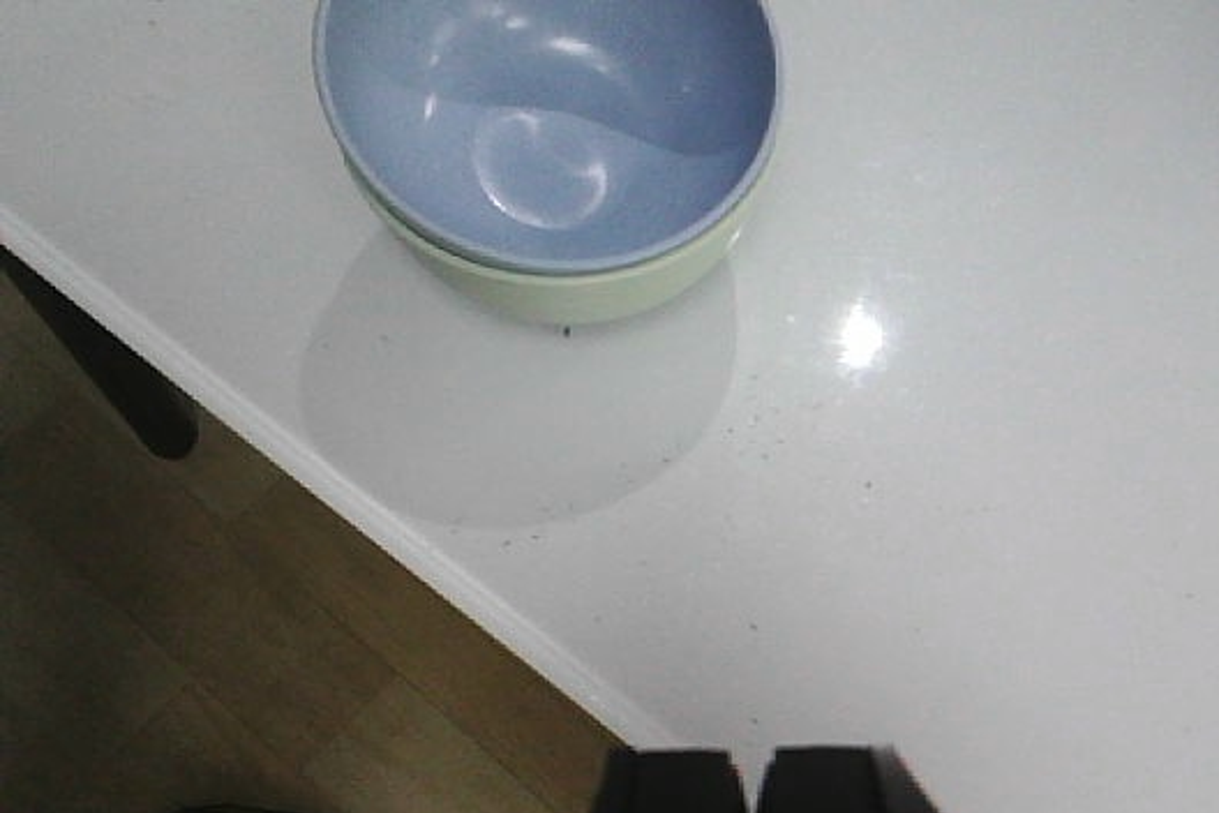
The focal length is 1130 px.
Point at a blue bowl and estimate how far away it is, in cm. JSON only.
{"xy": [546, 137], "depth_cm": 39.0}
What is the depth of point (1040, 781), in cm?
33.5
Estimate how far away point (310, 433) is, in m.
0.367
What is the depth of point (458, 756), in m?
1.165
